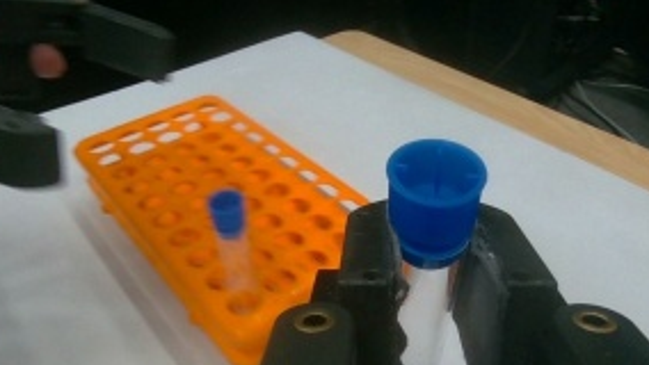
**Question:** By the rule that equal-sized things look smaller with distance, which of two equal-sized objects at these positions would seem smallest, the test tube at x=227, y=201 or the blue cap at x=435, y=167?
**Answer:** the test tube

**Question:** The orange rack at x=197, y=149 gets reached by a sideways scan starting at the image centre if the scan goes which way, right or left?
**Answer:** left

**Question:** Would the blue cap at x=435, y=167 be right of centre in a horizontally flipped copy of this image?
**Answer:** no

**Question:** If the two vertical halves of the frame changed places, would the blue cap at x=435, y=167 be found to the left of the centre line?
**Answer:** yes

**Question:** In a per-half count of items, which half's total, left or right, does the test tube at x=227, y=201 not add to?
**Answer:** right

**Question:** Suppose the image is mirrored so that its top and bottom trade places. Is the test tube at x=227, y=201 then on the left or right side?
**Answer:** left

